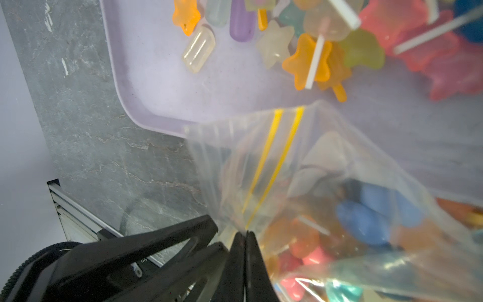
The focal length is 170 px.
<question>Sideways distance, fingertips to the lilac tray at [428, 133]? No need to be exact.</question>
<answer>3 inches right.</answer>
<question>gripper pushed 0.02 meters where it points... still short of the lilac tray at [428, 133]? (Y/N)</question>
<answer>N.</answer>
